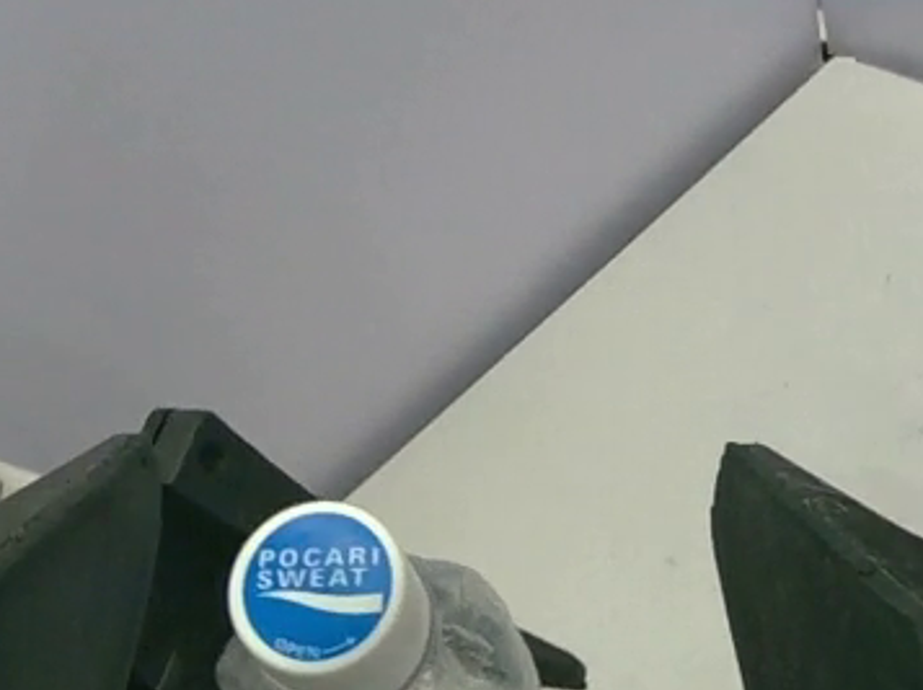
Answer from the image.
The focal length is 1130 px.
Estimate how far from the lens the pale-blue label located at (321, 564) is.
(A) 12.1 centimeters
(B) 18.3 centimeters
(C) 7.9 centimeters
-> B
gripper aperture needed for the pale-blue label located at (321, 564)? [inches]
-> 0.9 inches
